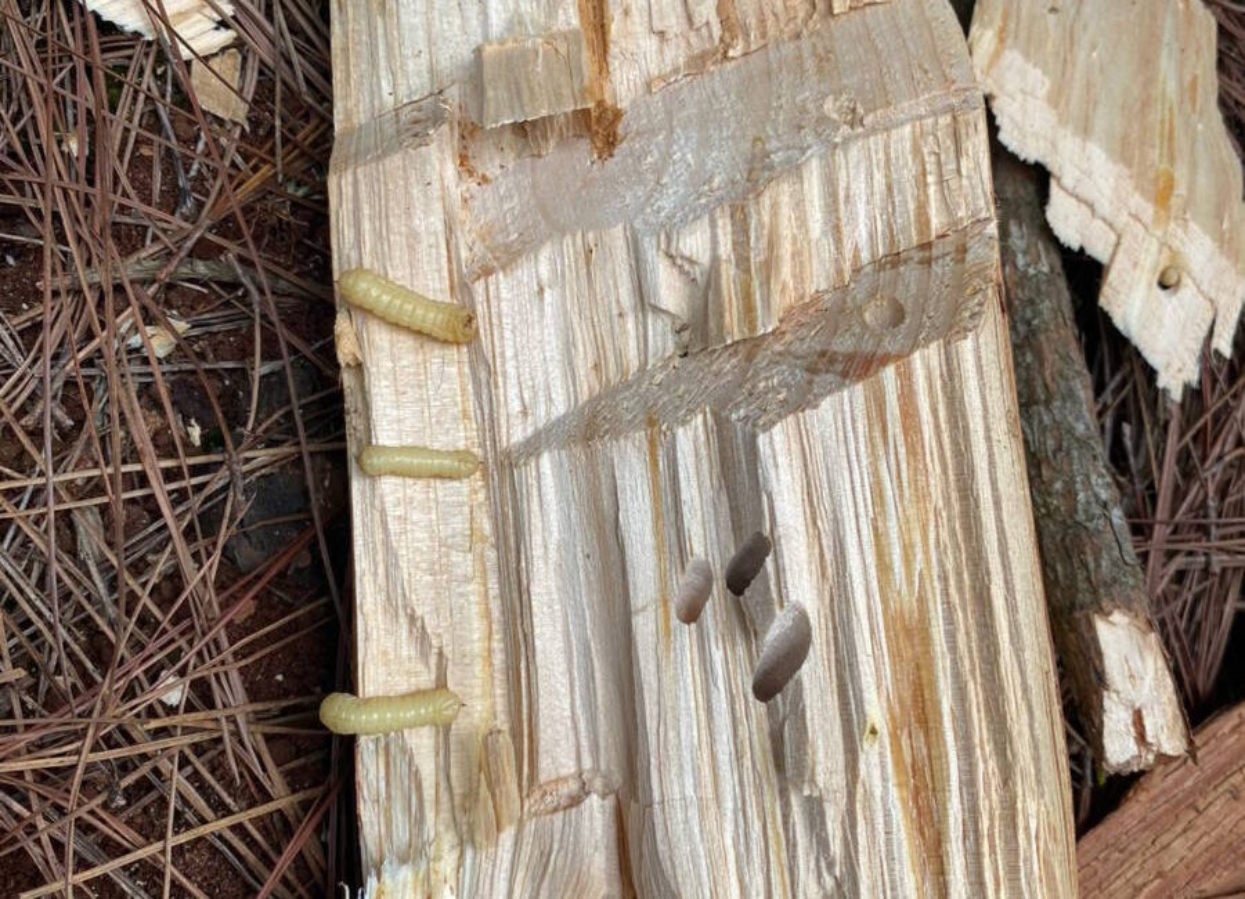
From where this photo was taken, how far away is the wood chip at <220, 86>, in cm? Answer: Estimated at 39.0 cm.
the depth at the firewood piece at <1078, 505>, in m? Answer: 0.393 m.
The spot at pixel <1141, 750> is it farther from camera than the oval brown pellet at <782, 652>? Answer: yes
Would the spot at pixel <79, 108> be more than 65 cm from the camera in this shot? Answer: no
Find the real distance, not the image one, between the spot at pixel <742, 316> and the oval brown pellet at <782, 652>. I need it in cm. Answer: About 7.5 cm, straight-line.
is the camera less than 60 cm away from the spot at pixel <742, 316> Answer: yes
